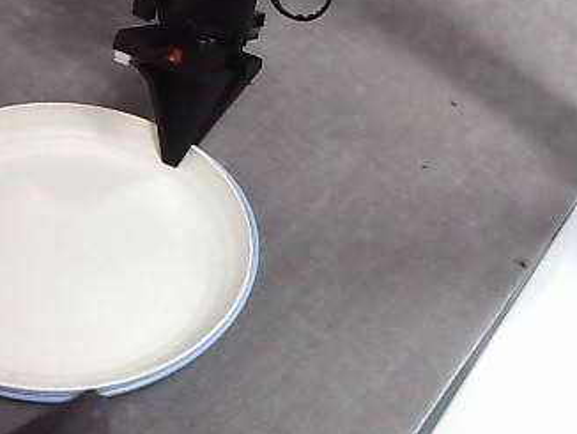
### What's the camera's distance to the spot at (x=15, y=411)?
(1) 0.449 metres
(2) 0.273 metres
(1) 0.449 metres

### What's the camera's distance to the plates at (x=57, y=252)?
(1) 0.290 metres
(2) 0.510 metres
(2) 0.510 metres

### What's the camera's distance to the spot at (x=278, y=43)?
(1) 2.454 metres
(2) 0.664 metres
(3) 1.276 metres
(2) 0.664 metres

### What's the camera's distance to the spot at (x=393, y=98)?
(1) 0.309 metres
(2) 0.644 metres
(2) 0.644 metres

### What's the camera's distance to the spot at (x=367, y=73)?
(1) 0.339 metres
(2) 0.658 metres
(2) 0.658 metres

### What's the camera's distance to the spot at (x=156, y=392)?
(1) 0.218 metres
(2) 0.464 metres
(2) 0.464 metres

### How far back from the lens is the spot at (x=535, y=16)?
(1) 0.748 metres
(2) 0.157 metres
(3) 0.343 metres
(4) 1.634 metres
(1) 0.748 metres

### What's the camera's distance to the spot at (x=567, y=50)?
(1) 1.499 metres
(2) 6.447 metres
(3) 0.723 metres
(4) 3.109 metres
(3) 0.723 metres

